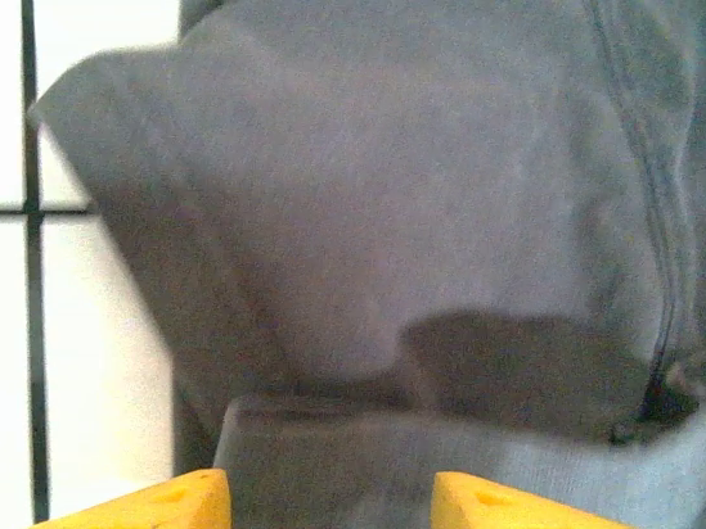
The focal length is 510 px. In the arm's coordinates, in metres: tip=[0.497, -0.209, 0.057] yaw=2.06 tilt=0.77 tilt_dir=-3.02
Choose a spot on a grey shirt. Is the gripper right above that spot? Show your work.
Grey shirt: at (403, 206)
Going straight down, the gripper lands at: (307, 488)
Error right in the image ≈ 0.032 m
Error up in the image ≈ 0.075 m
Image right, in the arm's axes = (cos(yaw), sin(yaw)) = (cos(2.06), sin(2.06)) = (-0.470, 0.883)
Image up, in the arm's axes = (-sin(yaw), cos(yaw)) = (-0.883, -0.470)
Move = error right × image right + error up × image up = 0.032 × (-0.470, 0.883) + 0.075 × (-0.883, -0.470) = (-0.081, -0.007) m
New position = tip + move = (0.497, -0.209) + (-0.081, -0.007) = (0.416, -0.216) m
Length of the move = √((-0.081)² + (-0.007)²) = 0.081 m
Lined up (within 0.02 m)? 0.081 ≥ 0.02, so no
